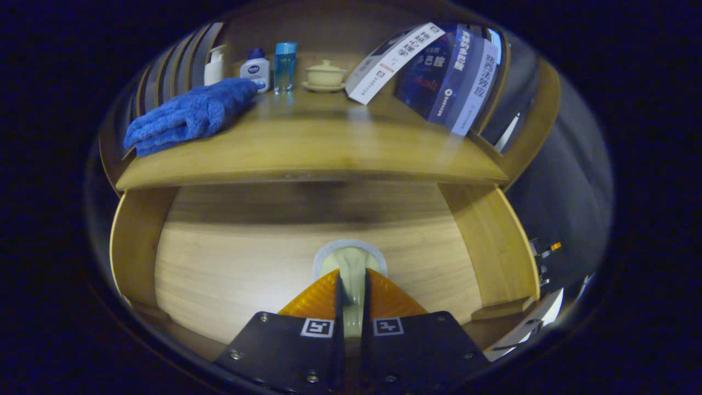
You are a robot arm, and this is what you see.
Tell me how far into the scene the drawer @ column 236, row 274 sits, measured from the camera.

156 mm

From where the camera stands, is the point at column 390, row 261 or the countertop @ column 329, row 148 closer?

the countertop @ column 329, row 148

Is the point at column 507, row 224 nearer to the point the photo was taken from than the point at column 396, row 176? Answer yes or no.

no

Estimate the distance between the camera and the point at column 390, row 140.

164 mm

